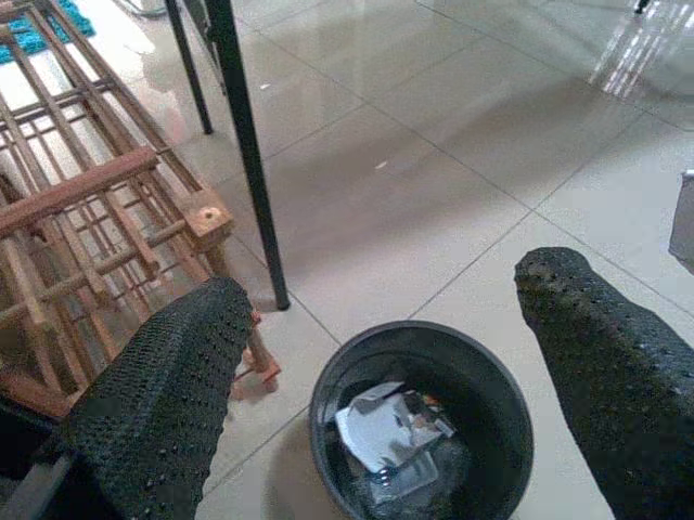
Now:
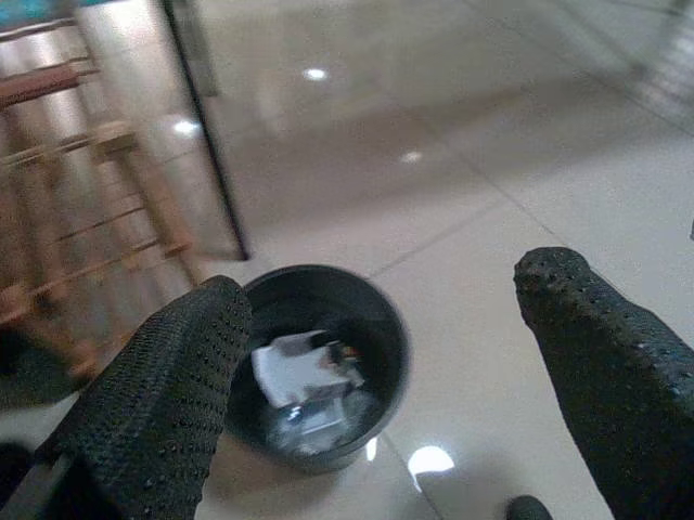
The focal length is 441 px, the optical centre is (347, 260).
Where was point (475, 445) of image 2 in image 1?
[561, 471]
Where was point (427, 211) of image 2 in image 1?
[455, 233]
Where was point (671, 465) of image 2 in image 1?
on the gripper
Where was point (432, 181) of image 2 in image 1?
[452, 201]
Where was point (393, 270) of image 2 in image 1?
[436, 299]
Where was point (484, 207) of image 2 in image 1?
[509, 221]
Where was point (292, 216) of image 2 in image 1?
[319, 255]
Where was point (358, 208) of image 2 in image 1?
[385, 238]
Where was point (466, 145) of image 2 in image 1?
[477, 159]
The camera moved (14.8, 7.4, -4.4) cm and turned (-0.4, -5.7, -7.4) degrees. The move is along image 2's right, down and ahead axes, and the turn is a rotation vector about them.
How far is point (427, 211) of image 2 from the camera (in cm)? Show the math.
Match in image 1: (455, 233)
Lens distortion: small
With the camera's turn undone = (455, 233) rotated by (0.4, 5.7, 7.4) degrees = (506, 247)
Disparity in x = 506 - 427 = 79 px
Pixels from centre = 506 - 347 = 159 px
Depth = (focal length × move right - pixels from centre × move ahead) / disparity = (441 × 14.8 - 159 × (-4.4)) / 79 = (6526.8 - (-699.6)) / 79 = 7226.4 / 79 = 91.5 cm
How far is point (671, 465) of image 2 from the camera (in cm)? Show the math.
Match in image 1: it moves with the camera, so can't triangulate
Depth by eye ≈ 5.7 cm
